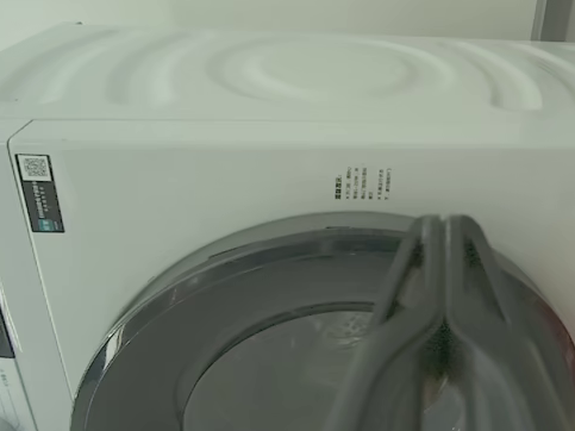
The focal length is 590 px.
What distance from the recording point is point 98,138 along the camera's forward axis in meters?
0.44

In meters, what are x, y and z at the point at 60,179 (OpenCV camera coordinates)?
(-0.155, -0.026, 0.451)

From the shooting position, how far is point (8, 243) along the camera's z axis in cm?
47.9

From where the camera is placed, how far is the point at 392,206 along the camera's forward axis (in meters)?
0.46

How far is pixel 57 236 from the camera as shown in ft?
1.56

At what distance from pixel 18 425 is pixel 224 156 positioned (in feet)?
1.02

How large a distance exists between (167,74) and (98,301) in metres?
0.20

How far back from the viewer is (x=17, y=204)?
462 millimetres

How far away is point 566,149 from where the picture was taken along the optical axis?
0.42 metres

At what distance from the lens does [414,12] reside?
3.067 feet

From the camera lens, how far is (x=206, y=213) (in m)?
0.47

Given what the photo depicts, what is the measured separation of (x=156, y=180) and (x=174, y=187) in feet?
0.04

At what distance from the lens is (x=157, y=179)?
45.9cm

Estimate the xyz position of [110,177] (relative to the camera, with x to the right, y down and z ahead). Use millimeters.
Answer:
(-123, -28, 454)

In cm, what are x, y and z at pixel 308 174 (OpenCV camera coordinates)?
(1.7, -3.1, 45.5)
